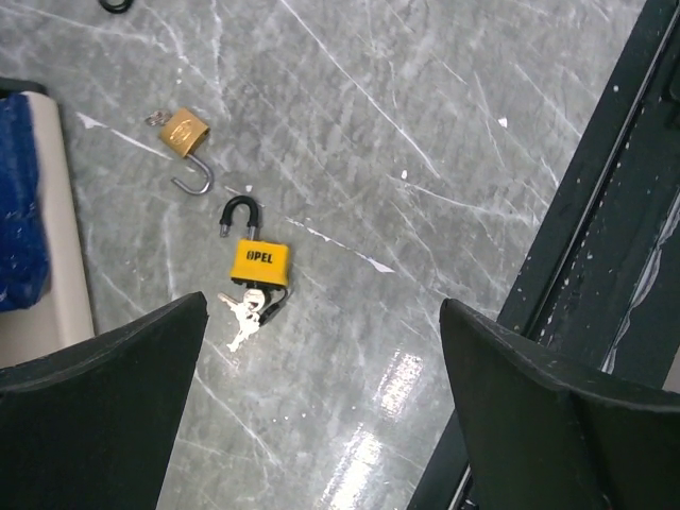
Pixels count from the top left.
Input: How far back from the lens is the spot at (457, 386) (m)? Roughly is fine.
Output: Approx. 0.13 meters
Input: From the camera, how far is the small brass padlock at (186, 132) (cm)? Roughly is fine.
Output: Approx. 37 centimeters
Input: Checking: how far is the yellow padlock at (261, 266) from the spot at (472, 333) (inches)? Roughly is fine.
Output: Approx. 10 inches
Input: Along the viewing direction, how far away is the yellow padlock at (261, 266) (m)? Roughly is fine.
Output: Approx. 0.35 meters
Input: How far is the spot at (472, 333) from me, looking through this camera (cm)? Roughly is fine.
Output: Approx. 11 centimeters
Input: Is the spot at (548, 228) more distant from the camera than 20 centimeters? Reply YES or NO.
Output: YES
